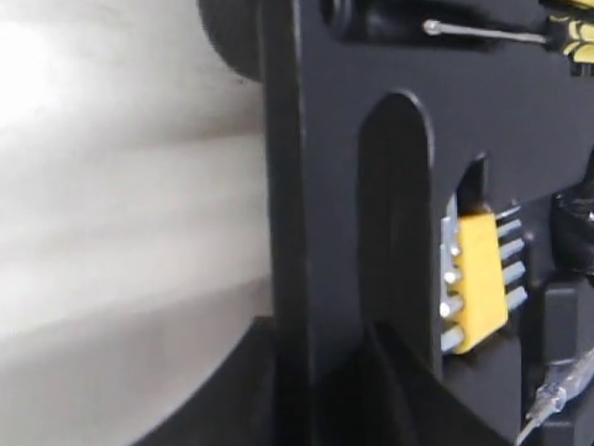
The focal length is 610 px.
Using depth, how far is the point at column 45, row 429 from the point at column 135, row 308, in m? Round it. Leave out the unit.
0.04
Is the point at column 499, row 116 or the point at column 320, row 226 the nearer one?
point at column 320, row 226
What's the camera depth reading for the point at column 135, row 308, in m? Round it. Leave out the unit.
0.17
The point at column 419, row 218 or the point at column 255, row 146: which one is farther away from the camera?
point at column 255, row 146
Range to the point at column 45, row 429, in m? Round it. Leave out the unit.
0.16
